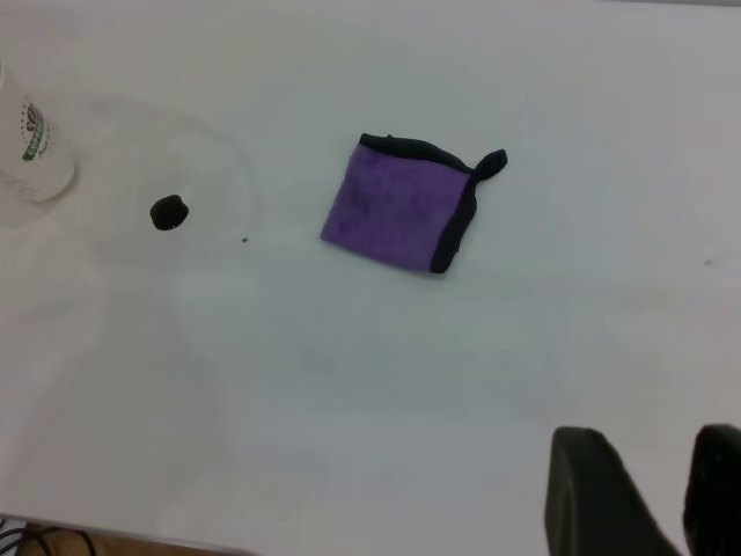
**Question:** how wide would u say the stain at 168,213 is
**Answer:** 29 mm

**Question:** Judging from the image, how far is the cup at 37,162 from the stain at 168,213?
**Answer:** 113 mm

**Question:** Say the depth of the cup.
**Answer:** 595 mm

